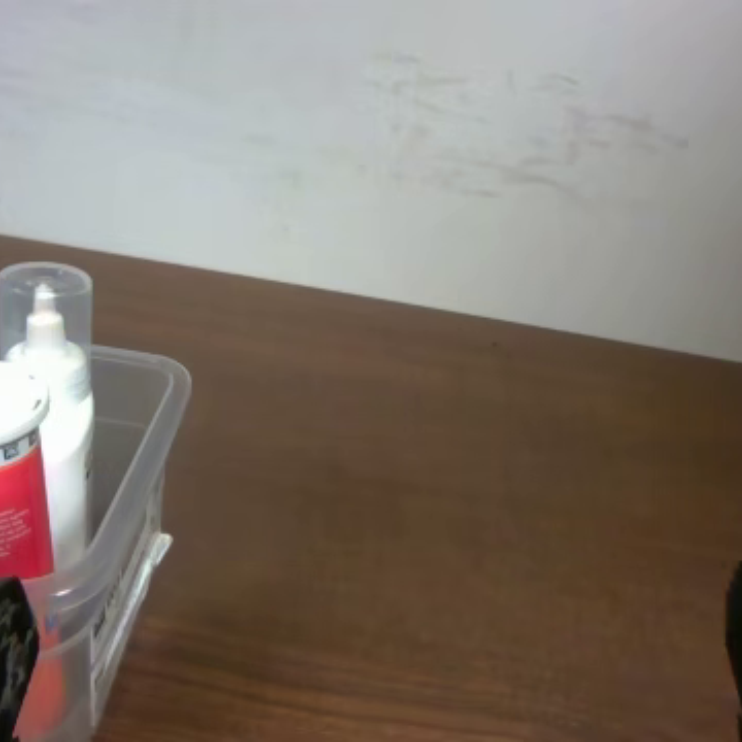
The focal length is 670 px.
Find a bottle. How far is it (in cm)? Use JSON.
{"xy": [44, 353], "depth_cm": 22.4}
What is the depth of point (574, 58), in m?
0.532
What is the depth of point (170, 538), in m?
0.304
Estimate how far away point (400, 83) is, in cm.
54.8
